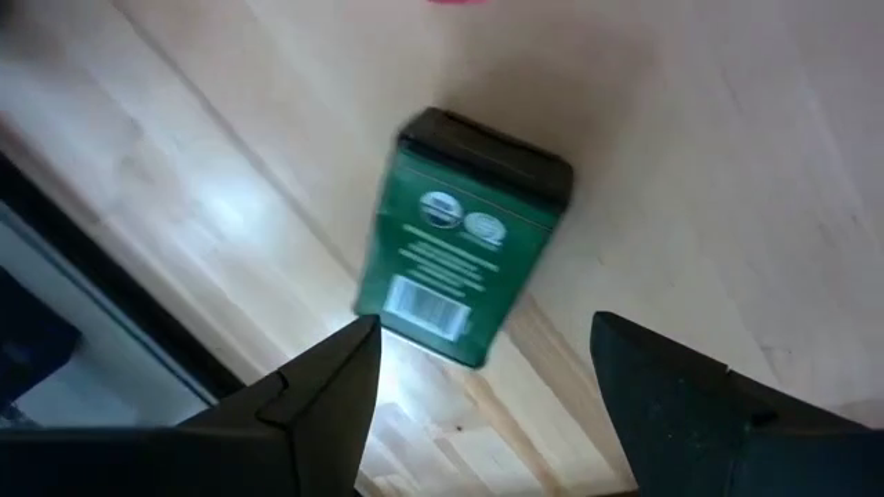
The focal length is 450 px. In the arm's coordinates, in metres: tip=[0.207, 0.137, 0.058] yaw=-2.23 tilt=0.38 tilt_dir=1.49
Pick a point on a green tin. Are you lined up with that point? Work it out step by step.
Green tin: pixel (463, 236)
Where the gripper would land: (518, 249)
Gap right in the image ≈ -0.018 m
Gap up in the image ≈ 0.001 m
Image right, in the arm's axes = (cos(yaw), sin(yaw)) = (cos(-2.23), sin(-2.23)) = (-0.612, -0.790)
Image up, in the arm's axes = (-sin(yaw), cos(yaw)) = (0.790, -0.612)
Move = gap right × image right + gap up × image up = -0.018 × (-0.612, -0.790) + 0.001 × (0.790, -0.612) = (0.012, 0.014) m
New position = tip + move = (0.207, 0.137) + (0.012, 0.014) = (0.219, 0.151) m
Distance to move = √(0.012² + 0.014²) = 0.018 m
Lined up (within 0.02 m)? 0.018 < 0.02, so yes
